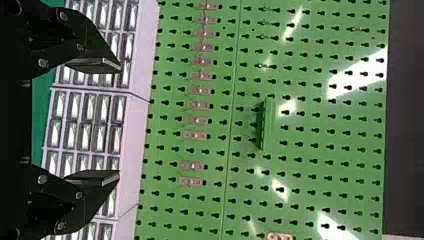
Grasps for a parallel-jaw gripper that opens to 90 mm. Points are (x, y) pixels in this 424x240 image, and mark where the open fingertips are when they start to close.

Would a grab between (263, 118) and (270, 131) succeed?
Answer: No

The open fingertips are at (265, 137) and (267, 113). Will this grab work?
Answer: No

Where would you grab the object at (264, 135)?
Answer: [[258, 125], [274, 127]]

